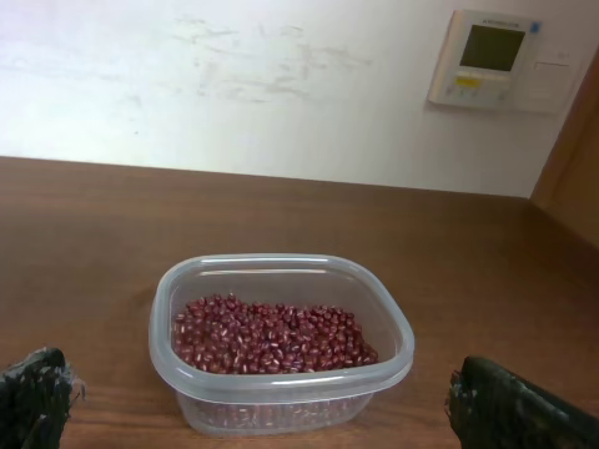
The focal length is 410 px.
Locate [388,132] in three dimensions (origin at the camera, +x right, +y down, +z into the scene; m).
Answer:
(0.136, -0.141, 0.635)

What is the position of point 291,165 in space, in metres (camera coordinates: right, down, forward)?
(-0.014, -0.092, 0.630)

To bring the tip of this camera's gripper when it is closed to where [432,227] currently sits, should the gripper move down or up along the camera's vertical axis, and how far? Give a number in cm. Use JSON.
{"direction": "up", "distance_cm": 3.0}

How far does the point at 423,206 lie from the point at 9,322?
542 millimetres

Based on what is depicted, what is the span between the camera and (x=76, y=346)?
0.957ft

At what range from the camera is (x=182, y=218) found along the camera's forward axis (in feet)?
1.58

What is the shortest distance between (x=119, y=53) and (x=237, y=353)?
44.3 centimetres

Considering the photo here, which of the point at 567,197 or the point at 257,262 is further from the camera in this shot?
the point at 567,197

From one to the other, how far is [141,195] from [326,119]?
0.29 metres

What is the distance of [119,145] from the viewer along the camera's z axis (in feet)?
1.85

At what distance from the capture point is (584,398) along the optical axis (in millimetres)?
345

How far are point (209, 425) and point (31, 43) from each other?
512 mm

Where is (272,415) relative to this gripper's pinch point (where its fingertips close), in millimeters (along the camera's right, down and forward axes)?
(-9, 82, 151)

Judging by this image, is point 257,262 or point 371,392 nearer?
point 371,392

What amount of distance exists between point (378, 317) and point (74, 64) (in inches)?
19.43

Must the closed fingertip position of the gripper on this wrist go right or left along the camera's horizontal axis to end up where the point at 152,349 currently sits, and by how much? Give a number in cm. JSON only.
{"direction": "left", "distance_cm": 7.4}

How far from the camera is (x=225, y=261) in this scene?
0.29 metres

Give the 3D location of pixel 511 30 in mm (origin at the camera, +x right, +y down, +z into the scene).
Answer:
(294, -271, 586)

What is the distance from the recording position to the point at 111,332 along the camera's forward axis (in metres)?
0.31

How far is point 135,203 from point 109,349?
23.8 centimetres

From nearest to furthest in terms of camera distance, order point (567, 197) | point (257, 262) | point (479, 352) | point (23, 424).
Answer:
point (23, 424) < point (257, 262) < point (479, 352) < point (567, 197)

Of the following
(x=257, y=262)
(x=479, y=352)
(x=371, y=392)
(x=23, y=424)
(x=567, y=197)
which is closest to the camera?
(x=23, y=424)

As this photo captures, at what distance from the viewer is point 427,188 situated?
0.70m

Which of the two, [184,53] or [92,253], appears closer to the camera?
[92,253]

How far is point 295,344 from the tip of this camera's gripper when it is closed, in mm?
189

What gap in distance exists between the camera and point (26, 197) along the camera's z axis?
1.515 feet

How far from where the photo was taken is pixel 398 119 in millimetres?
627
